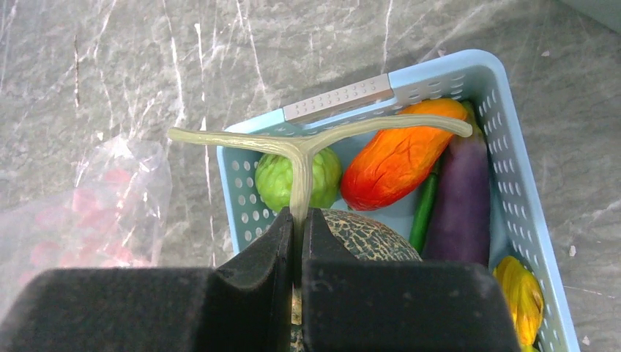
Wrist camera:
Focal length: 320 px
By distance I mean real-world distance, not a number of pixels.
The segment joining the spot at (159, 170) and the spot at (425, 63) has a length of 33.0 centimeters.
The segment joining the spot at (490, 112) and the spot at (56, 78) has a length of 57.4 centimeters.
The segment joining the spot at (18, 20) and the spot at (586, 228) has a length of 78.0 centimeters.
The spot at (159, 170) lies at roughly 39.0 centimeters from the camera.
The camera is separated from the spot at (425, 63) by 20.1 centimeters.
